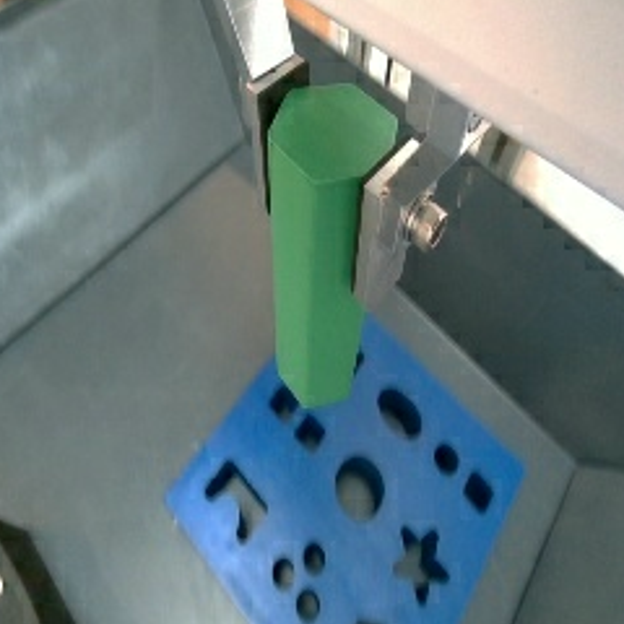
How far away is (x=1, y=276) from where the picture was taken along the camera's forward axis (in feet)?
1.428

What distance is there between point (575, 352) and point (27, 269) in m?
0.573

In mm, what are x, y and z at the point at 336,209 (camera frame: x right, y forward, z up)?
(7, 118, 22)

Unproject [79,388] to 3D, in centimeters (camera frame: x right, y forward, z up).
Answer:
(-25.0, 43.0, -6.2)

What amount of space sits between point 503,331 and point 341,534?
0.758 feet

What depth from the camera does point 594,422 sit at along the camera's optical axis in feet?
1.275

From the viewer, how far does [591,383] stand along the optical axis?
0.377 m

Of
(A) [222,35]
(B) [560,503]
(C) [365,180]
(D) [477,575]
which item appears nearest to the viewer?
(C) [365,180]

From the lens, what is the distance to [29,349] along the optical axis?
1.461 feet

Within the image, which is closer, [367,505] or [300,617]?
[300,617]

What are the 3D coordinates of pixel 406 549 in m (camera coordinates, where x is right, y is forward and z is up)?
(0.088, 0.377, -0.166)

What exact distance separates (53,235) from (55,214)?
0.018 meters

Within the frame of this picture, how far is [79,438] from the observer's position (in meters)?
0.410

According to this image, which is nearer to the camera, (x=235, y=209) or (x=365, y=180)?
(x=365, y=180)

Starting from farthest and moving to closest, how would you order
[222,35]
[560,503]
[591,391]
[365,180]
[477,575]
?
[222,35]
[560,503]
[591,391]
[477,575]
[365,180]

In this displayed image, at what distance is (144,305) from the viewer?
1.550 feet

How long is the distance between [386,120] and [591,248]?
304 mm

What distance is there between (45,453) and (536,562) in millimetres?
488

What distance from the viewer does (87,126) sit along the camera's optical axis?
0.474 metres

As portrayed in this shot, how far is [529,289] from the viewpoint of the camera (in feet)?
1.274

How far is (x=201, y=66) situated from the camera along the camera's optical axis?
54.3 centimetres

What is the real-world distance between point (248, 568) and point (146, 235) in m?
0.335

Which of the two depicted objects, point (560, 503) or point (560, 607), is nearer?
point (560, 607)
